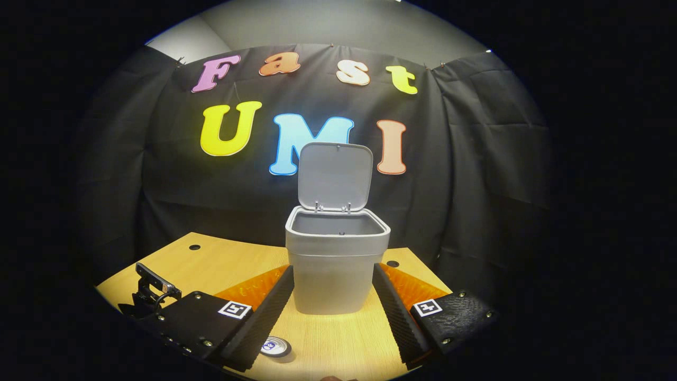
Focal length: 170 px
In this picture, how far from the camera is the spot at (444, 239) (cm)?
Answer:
76 cm.
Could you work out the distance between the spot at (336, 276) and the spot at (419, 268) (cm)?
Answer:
46 cm.
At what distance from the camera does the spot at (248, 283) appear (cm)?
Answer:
10 cm.
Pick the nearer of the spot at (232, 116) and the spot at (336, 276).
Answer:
The spot at (336, 276).
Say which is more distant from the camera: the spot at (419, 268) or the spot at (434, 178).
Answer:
The spot at (434, 178).
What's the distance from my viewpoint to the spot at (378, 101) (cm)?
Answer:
67 cm.
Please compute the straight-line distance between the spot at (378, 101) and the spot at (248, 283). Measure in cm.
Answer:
86 cm.
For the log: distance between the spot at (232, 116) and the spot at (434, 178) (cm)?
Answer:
102 cm.
